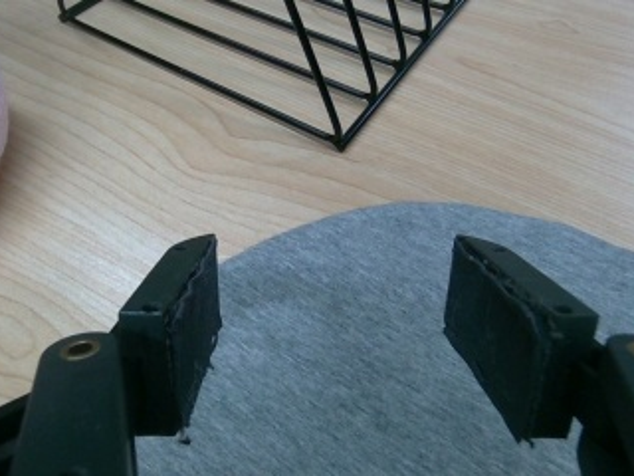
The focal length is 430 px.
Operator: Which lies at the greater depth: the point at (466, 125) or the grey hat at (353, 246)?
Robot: point at (466, 125)
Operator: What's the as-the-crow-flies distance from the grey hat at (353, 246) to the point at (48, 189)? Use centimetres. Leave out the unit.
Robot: 13.3
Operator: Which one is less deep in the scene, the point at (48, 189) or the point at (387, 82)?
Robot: point at (48, 189)
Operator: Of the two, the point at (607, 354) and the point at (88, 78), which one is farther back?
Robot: point at (88, 78)
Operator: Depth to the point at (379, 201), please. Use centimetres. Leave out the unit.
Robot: 18.0
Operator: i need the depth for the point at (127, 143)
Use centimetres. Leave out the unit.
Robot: 19.4
